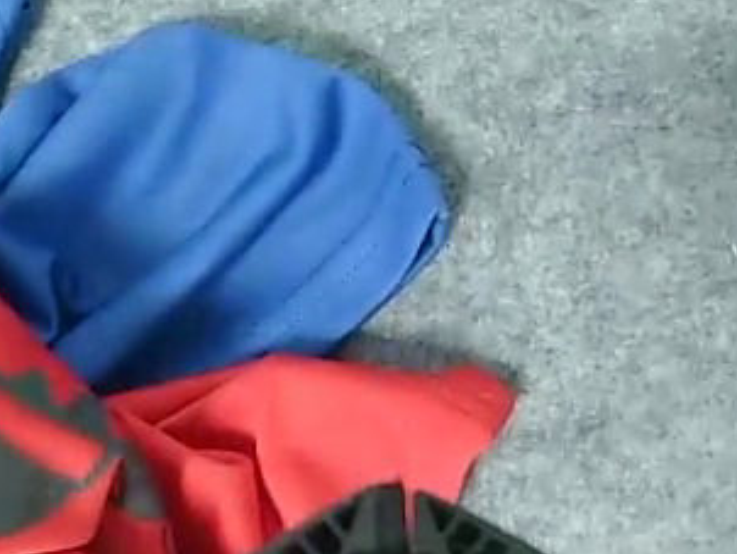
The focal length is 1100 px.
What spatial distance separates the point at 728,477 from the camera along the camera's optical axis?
257mm

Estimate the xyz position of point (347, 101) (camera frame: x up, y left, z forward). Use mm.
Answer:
(41, 5, 263)

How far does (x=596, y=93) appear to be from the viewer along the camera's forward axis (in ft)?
0.873

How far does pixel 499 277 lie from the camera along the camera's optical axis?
26.9 centimetres

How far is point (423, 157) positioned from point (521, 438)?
7.3 cm

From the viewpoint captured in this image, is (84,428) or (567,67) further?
(567,67)

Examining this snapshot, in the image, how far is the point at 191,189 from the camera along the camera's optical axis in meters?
0.278

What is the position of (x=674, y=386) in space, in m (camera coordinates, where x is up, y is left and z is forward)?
(-0.027, -0.074, 0.260)

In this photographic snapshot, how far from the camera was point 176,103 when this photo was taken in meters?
0.276

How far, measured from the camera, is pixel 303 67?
263mm

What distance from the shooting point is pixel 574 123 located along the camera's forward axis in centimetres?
26.7

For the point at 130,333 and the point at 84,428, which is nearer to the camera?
the point at 84,428

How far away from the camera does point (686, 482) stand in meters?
0.259

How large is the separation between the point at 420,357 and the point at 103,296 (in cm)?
8.1

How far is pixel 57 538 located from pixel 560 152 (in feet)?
0.468

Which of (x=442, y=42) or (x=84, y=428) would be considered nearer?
(x=84, y=428)

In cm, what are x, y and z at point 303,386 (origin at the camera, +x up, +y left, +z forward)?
(-2.5, 1.5, 25.5)

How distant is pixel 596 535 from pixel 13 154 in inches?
6.65

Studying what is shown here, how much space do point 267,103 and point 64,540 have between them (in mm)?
109

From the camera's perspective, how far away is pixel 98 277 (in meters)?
0.283
